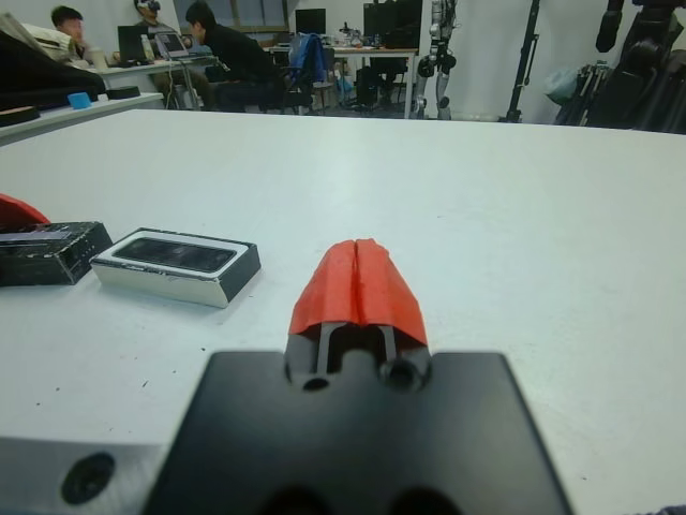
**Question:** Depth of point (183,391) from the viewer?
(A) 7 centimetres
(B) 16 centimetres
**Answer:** B

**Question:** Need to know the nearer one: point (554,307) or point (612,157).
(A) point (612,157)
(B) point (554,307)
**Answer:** B

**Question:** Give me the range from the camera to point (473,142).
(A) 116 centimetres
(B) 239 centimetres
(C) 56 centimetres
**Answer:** C

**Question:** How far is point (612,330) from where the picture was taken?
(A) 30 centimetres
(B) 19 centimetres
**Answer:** B

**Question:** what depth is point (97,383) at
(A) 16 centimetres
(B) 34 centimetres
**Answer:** A

